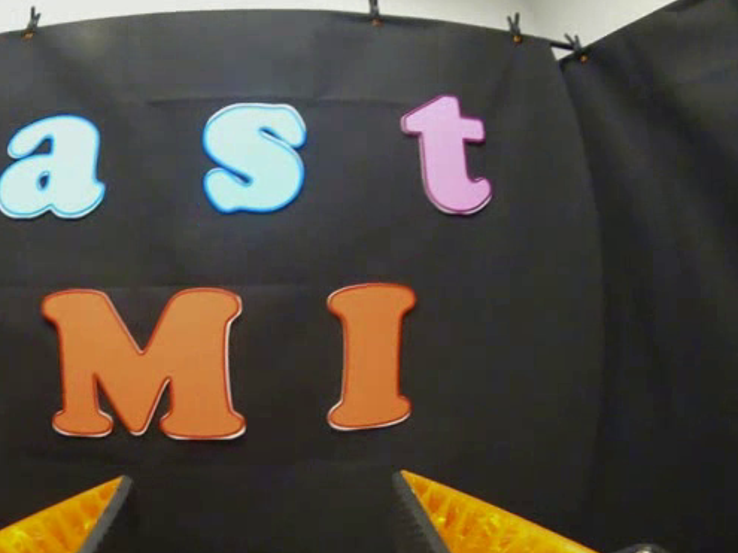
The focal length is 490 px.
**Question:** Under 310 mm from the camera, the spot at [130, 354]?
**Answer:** No.

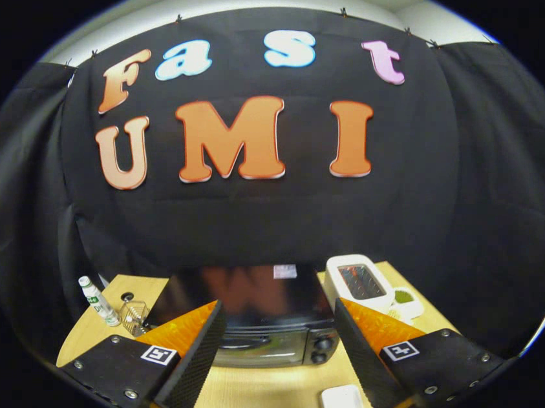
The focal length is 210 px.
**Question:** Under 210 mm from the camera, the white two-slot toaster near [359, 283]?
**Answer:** No.

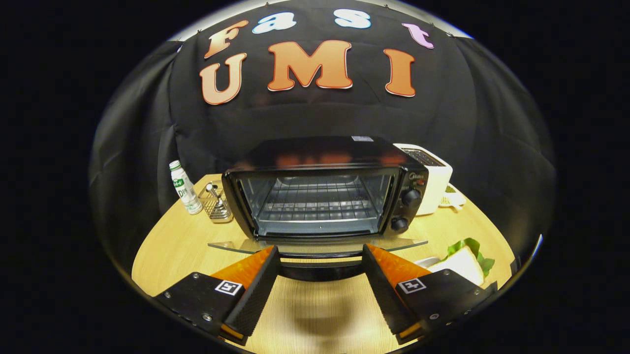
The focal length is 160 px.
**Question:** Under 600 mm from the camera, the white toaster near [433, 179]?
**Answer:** Yes.

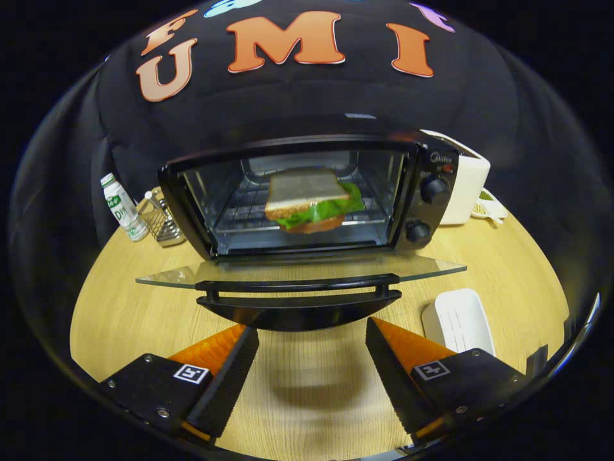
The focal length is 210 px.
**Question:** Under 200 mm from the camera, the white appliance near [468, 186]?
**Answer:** No.

